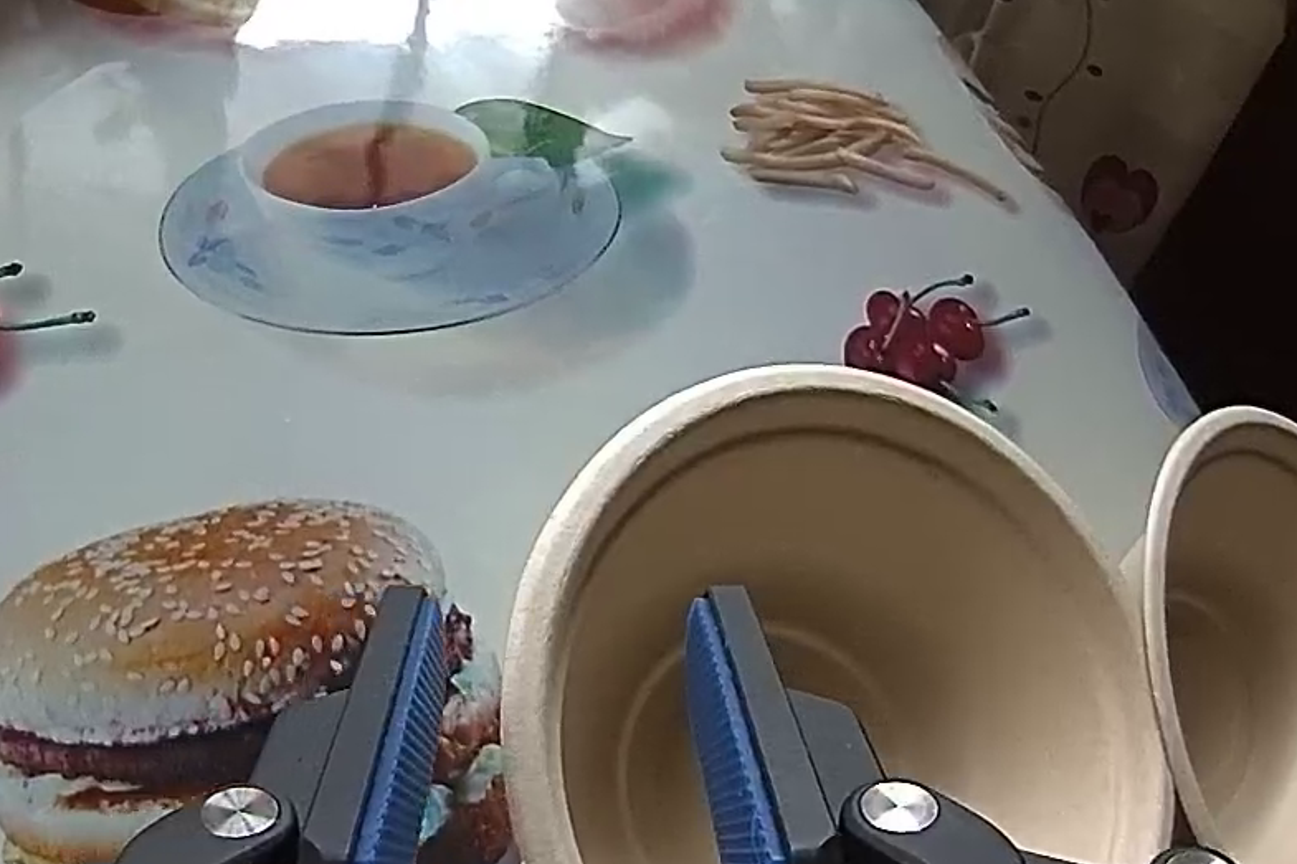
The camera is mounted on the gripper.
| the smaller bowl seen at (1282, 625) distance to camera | 22.4 cm |
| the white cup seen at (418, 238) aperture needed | 6.9 cm |
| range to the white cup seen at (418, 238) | 22.9 cm |
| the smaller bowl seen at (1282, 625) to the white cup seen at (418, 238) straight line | 25.5 cm |
